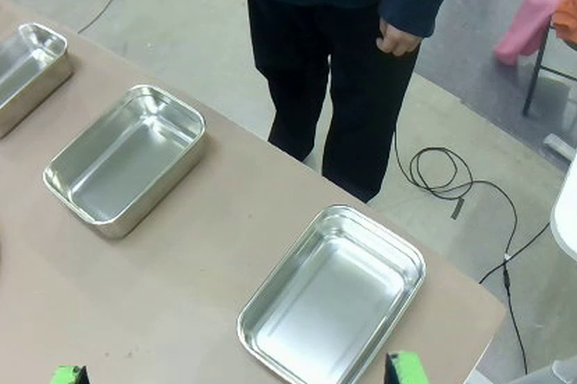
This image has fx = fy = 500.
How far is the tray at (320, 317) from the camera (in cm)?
51.4
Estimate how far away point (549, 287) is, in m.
1.398
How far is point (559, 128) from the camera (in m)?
1.632
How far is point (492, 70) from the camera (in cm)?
177.4
